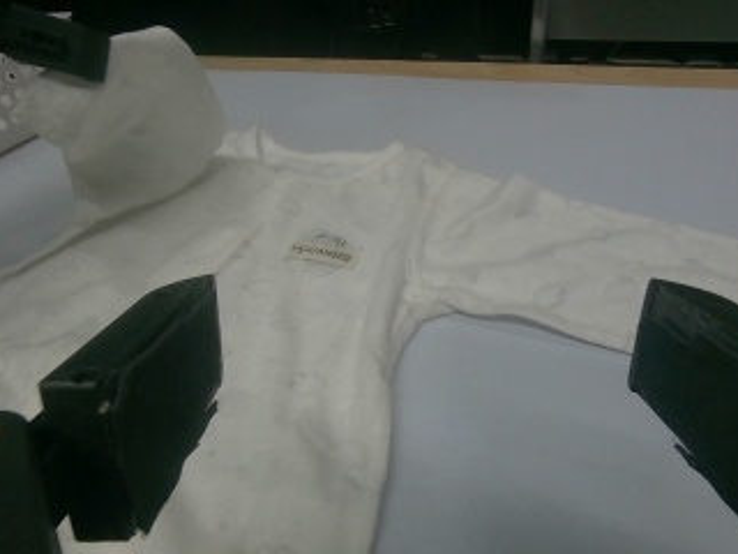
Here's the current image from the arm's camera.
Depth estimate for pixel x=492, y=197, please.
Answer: 290 millimetres
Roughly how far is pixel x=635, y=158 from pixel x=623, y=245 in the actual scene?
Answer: 95 millimetres
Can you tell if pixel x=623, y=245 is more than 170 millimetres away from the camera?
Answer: yes
